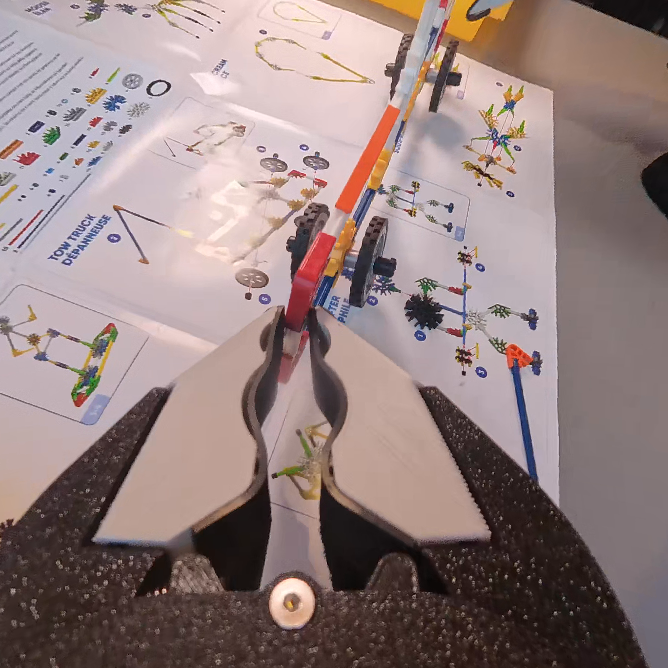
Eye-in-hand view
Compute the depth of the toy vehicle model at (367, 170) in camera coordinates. 15.0 centimetres.
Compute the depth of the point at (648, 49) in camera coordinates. 51.7 centimetres.
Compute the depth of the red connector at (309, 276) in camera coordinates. 12.2 centimetres.
